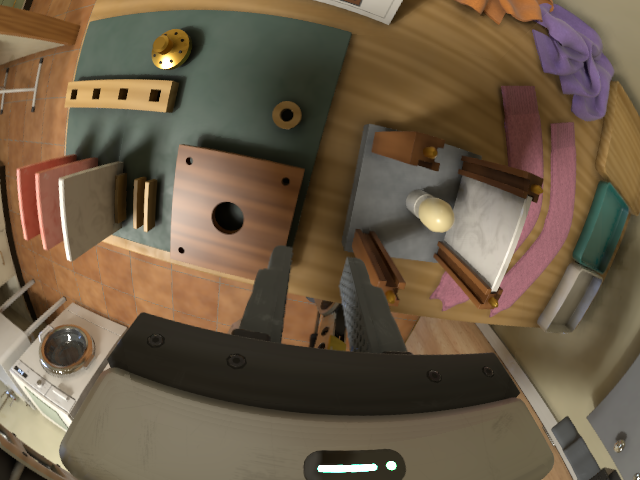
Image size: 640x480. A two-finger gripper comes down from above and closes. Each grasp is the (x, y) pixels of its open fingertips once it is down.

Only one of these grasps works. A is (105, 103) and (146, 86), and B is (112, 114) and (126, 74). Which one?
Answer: B

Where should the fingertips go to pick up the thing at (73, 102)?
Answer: [[111, 115], [119, 73]]

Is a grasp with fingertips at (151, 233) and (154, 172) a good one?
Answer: Yes

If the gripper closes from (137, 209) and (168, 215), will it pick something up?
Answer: No

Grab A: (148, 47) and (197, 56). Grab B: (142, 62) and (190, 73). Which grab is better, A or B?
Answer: A

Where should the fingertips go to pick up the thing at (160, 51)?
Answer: [[149, 66], [196, 34]]

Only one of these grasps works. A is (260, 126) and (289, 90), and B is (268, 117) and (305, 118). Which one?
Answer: B

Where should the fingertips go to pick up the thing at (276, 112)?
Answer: [[271, 133], [303, 99]]

